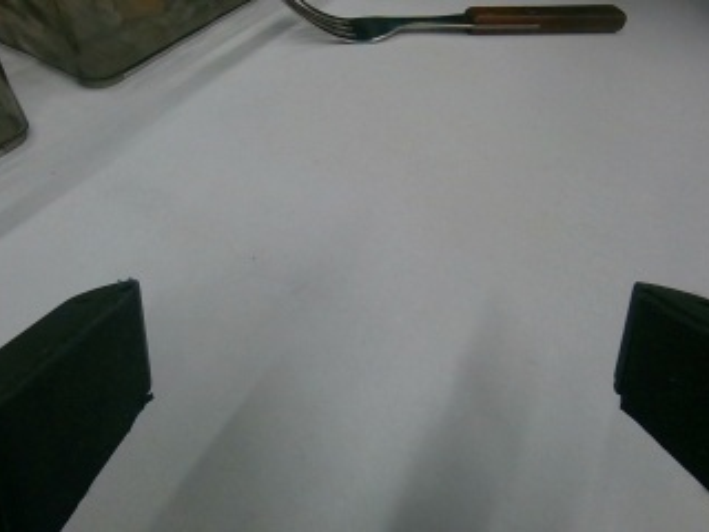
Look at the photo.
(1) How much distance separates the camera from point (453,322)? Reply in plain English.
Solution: Relative to the camera, point (453,322) sits at a depth of 5.8 inches.
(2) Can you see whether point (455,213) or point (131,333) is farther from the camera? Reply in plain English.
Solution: Between point (455,213) and point (131,333), the object deeper in the scene is point (455,213).
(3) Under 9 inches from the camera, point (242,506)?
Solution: yes
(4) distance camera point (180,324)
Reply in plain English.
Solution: The camera depth at point (180,324) is 5.3 inches.
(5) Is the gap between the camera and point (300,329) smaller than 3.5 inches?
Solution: no
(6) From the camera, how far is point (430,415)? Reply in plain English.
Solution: Point (430,415) sits 5.1 inches from the camera.
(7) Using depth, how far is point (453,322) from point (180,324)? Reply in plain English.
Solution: Measured point to point, point (453,322) and point (180,324) are 3.2 inches apart.
